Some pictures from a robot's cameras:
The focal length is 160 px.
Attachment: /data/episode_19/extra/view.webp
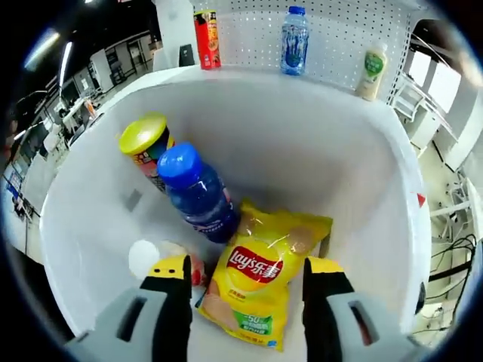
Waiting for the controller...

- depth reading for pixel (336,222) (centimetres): 17.1
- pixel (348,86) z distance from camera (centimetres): 33.0
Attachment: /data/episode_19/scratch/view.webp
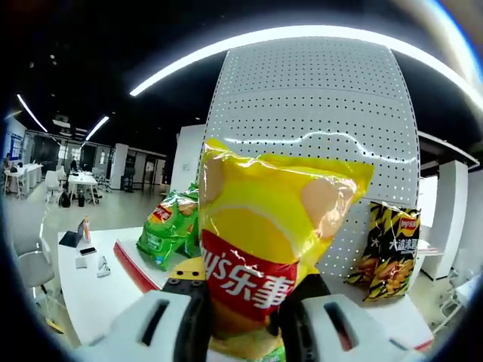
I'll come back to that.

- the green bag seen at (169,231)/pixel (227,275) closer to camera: pixel (227,275)
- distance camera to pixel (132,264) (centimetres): 21.8
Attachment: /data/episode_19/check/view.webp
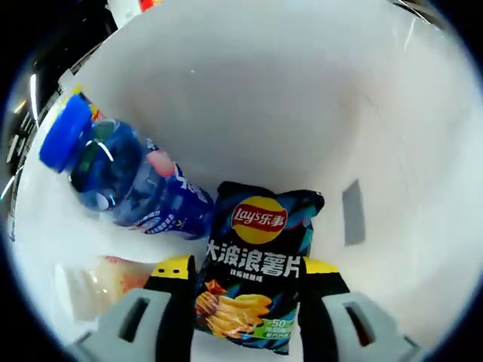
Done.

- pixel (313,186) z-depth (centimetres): 16.1
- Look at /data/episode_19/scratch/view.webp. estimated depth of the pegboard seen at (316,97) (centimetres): 37.9
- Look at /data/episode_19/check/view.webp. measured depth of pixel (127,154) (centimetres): 6.6
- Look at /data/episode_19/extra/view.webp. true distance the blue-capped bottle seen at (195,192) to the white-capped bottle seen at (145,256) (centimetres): 7.7
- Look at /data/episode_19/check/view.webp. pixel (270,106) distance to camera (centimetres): 10.8
